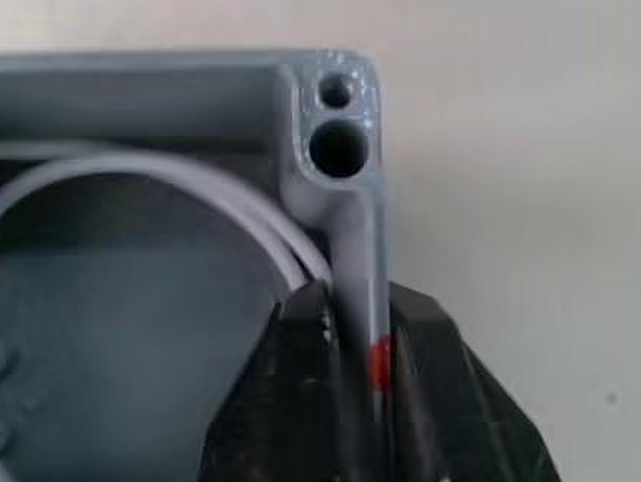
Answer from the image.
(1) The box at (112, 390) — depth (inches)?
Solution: 4.0 in
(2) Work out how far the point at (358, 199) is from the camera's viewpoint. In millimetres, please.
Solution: 75 mm
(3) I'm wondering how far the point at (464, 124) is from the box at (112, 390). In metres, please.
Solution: 0.082 m
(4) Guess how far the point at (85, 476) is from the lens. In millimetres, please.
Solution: 99 mm
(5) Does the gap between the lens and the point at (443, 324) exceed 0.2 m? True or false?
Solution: false
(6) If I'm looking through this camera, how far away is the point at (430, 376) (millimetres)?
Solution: 67 mm
